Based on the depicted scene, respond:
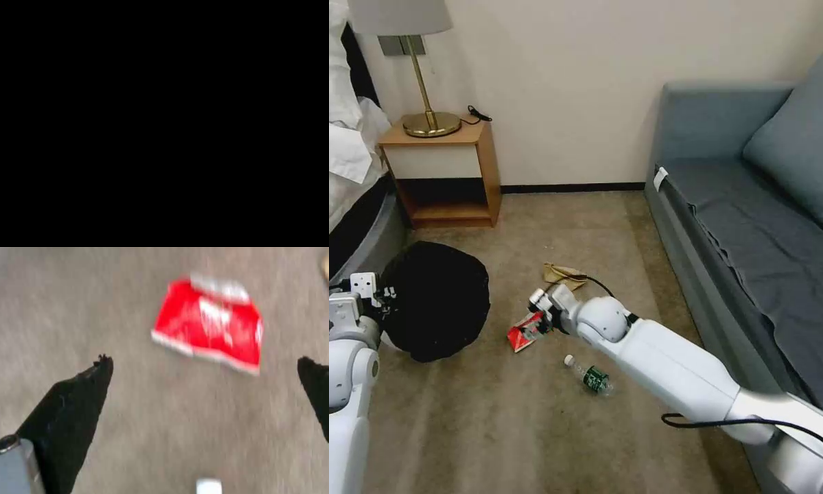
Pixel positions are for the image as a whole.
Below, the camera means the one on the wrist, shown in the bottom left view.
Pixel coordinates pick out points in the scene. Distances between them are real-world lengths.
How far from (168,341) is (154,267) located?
110 millimetres

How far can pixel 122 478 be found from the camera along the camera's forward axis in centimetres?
29.8

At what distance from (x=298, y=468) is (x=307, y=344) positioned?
0.154 meters

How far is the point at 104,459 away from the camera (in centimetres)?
30.3

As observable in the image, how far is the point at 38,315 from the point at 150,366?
17.2 cm

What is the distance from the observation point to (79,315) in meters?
0.352

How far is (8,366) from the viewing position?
32.9 cm

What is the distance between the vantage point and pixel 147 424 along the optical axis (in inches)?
12.43

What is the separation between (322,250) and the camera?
1.336 ft

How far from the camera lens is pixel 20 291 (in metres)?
0.357

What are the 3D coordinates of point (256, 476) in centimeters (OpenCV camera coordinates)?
(12.8, 11.0, 30.3)

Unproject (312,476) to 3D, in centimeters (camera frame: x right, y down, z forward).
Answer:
(21.2, 11.4, 30.4)

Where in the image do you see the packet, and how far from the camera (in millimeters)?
(208,320), 323 millimeters

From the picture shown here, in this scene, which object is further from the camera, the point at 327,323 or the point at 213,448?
the point at 327,323

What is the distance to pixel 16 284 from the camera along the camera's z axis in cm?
36.0

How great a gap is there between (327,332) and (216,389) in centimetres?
21.7

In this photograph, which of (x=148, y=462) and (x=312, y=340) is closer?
(x=148, y=462)
